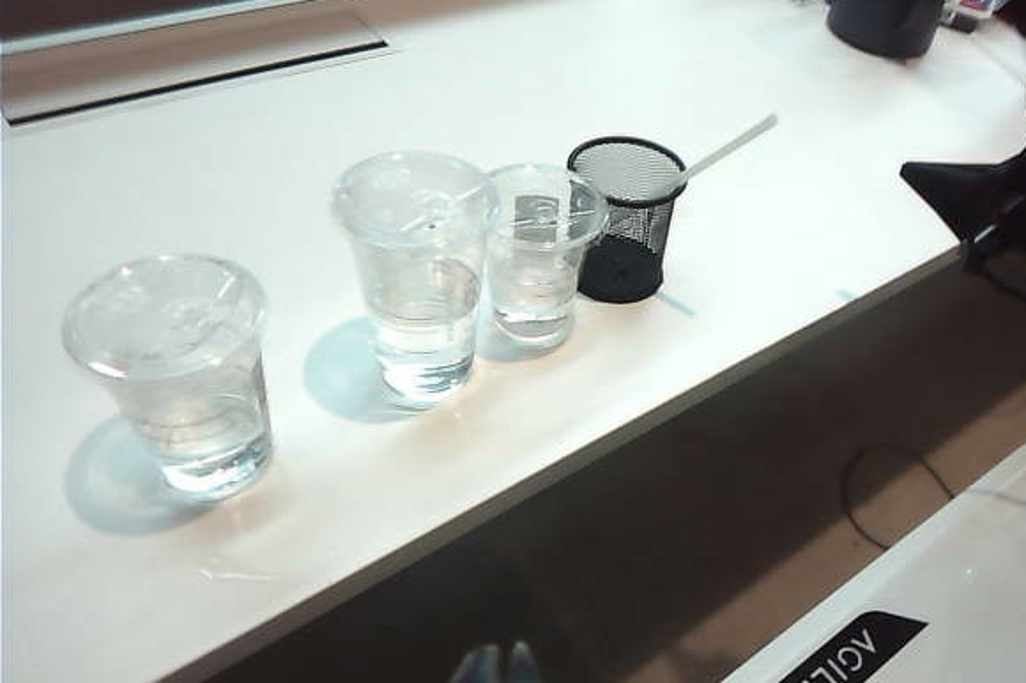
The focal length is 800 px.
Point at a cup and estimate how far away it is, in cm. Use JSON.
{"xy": [167, 329], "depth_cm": 41.2}
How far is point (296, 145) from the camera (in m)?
0.751
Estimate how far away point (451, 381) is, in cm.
54.9
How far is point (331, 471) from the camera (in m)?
0.507
